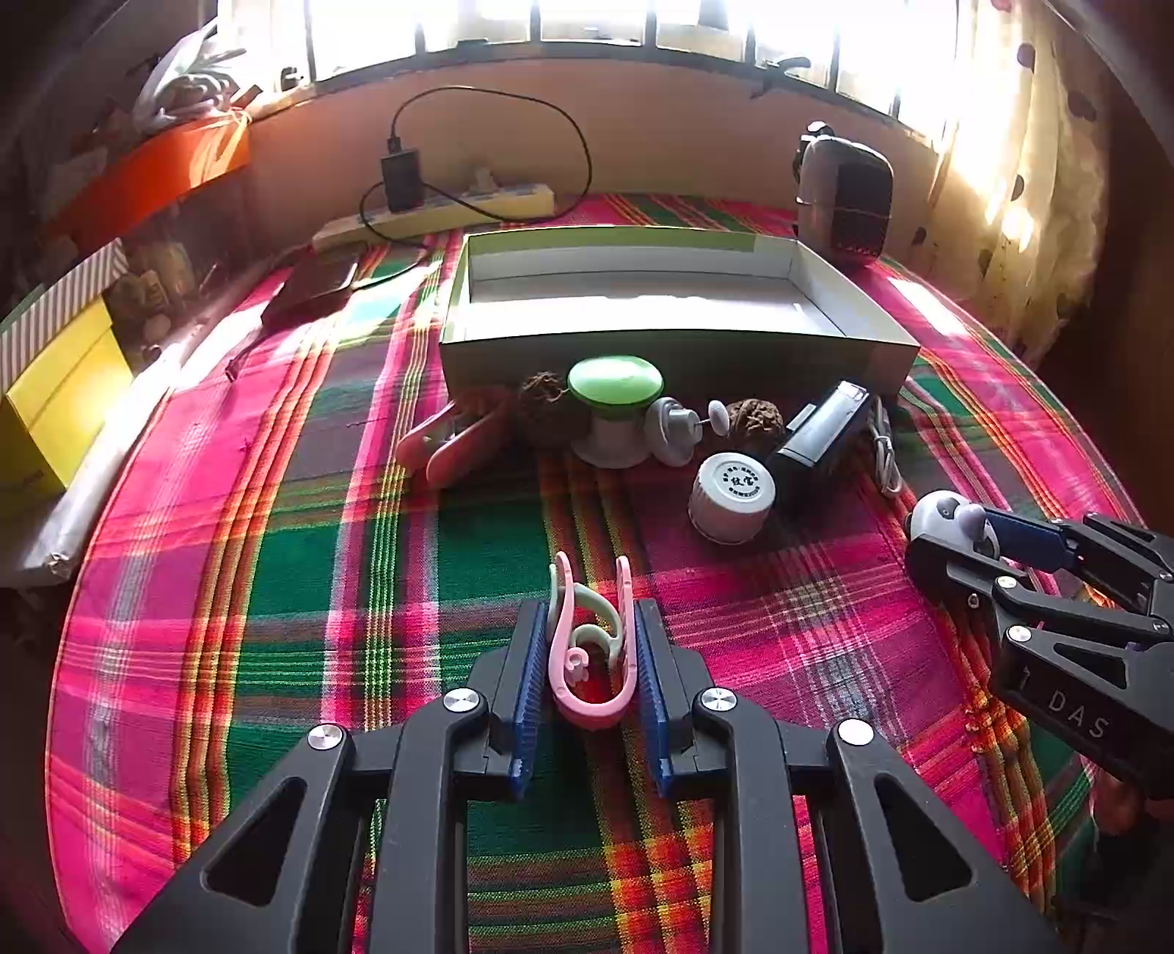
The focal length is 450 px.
Operator: How far from the camera would you say the green-topped white stand is? A rough figure will do.
Robot: 15 centimetres.
Operator: I want to know how far the mint-green clip at (599,601) is from the camera. A rough figure will do.
Robot: 12 centimetres.
Operator: For the log: distance between the pink plastic clip at (587,706) and the green-topped white stand at (614,386)? A rough figure will do.
Robot: 10 centimetres.
Operator: Which of the walnut and the pink plastic clip at (587,706) is the camera farther from?
Robot: The walnut.
Operator: How long would a straight line from the speaker at (843,197) to the white jar at (731,497) be? A rough figure will do.
Robot: 37 centimetres.
